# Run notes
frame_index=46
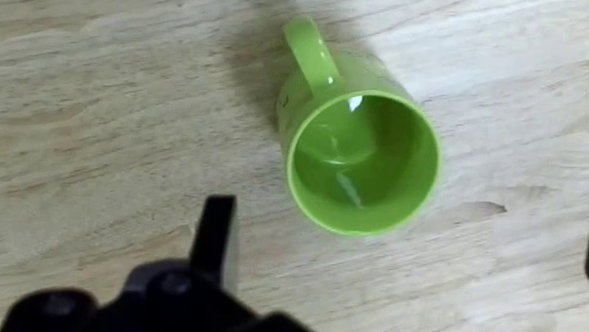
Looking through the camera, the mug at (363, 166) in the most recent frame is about 16.9 inches away.
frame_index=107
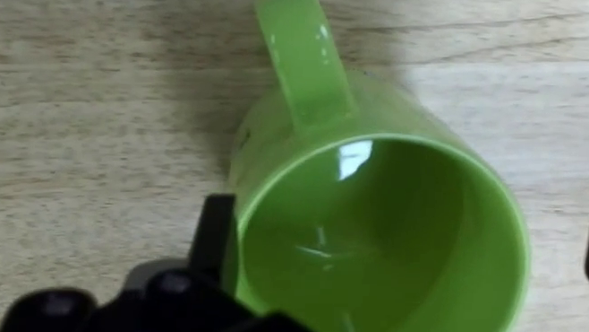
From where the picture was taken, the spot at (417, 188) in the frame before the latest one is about 14.8 inches away.
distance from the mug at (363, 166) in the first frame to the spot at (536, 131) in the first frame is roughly 5.1 inches
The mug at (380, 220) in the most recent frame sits 10.6 inches from the camera.
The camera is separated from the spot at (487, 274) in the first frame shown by 19.9 inches.
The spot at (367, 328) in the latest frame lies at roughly 9.0 inches from the camera.
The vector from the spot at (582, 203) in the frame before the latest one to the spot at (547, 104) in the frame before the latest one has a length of 3.5 inches.
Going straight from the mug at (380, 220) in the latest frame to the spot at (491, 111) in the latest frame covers 2.5 inches.
